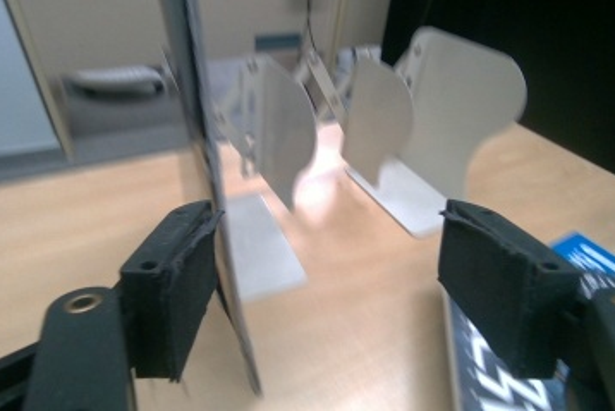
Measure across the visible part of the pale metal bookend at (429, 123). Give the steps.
Real size: about 15.7 cm
Edge pixels: (356, 73), (472, 153)
Size in pixels = sqrt((472 - 356)^2 + (153 - 73)^2) = 141 px
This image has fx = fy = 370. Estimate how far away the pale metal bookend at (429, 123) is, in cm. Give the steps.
Distance from the camera = focal length * real size / size in pixels = 370 * 15.7 / 141 = 41.2 cm
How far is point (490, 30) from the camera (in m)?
1.359
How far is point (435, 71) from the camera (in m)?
0.426
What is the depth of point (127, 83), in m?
1.794
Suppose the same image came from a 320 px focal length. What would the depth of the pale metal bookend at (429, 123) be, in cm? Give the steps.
Distance from the camera = focal length * real size / size in pixels = 320 * 15.7 / 141 = 35.6 cm
